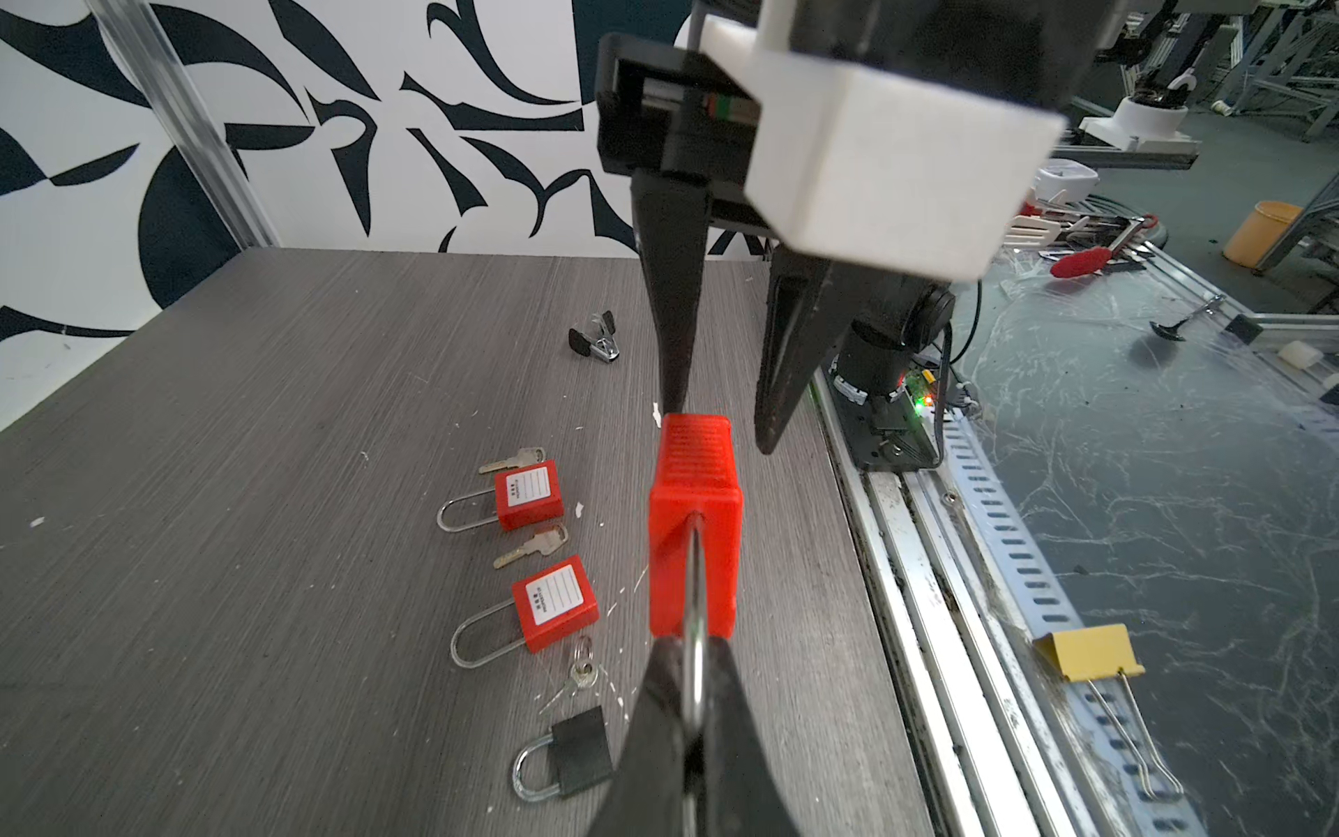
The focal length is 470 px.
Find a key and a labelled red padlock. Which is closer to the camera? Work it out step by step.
Key: pixel (532, 455), depth ≈ 39.8 cm
Labelled red padlock: pixel (694, 466), depth ≈ 11.0 cm
Comparison: 11.0 < 39.8
Answer: labelled red padlock
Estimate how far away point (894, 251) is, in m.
0.06
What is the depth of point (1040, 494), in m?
0.39
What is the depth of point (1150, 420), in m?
0.45
